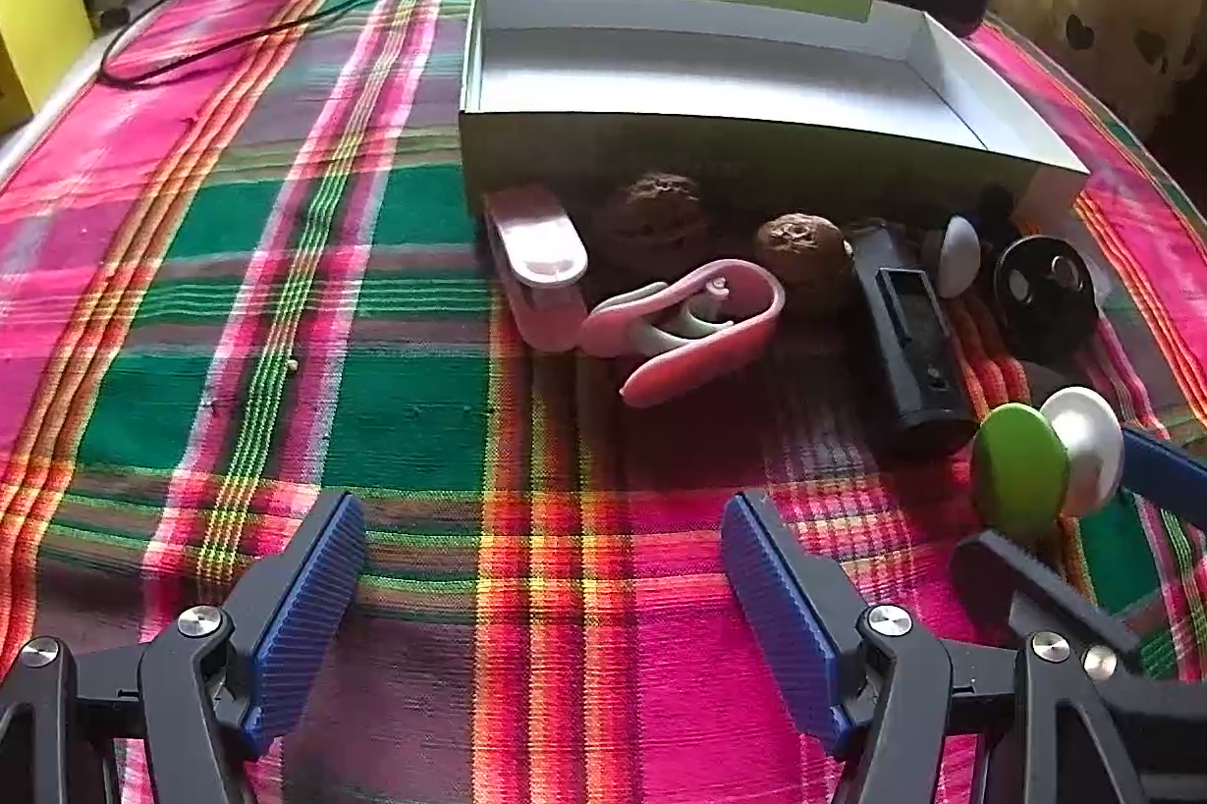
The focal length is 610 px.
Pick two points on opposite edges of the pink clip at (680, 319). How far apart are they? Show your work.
Real size ≈ 2.4 cm
Endpoints: (668, 285), (704, 382)
Size in pixels = √((704 - 668)² + (382 - 285)²) = 103 px
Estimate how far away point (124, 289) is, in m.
0.163
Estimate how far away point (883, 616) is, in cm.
7.1
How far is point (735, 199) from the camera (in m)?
0.173
